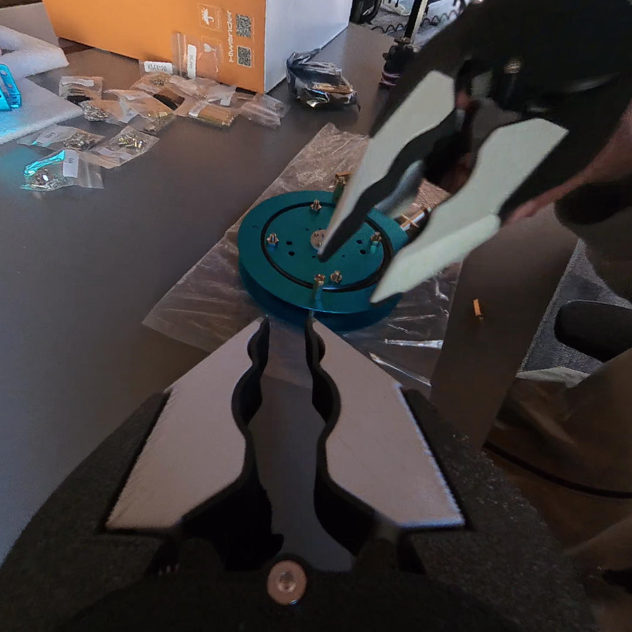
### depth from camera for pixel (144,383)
0.186 m

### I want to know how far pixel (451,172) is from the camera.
0.217 m

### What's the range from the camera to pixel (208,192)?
0.304 m

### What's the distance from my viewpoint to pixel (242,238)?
0.236 m

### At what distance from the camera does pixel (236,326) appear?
0.220 m

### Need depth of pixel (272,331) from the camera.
0.222 m

